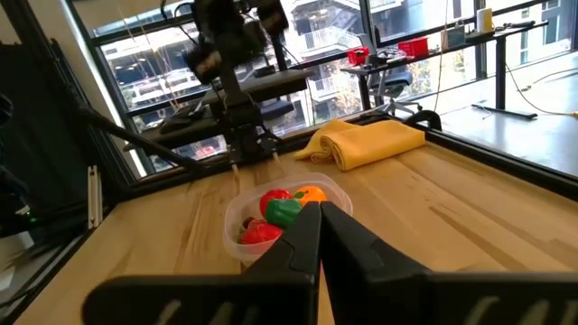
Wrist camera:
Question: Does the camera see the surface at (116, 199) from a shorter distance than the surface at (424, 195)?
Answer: No.

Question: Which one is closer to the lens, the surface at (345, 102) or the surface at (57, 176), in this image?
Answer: The surface at (57, 176).

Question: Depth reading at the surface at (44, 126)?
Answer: 2.60 m.

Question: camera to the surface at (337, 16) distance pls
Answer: 3.44 m.

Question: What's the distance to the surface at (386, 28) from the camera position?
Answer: 3.54 m.

